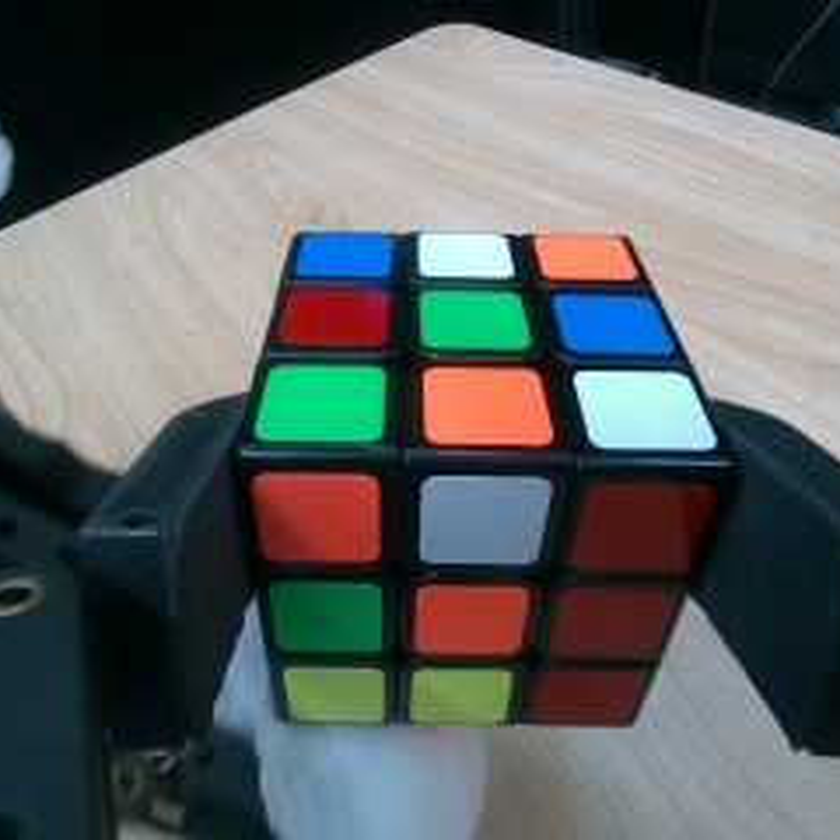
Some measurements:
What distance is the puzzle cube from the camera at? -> It's roughly 3 inches from the lens.
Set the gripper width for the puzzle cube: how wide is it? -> Best guess: 2 inches.
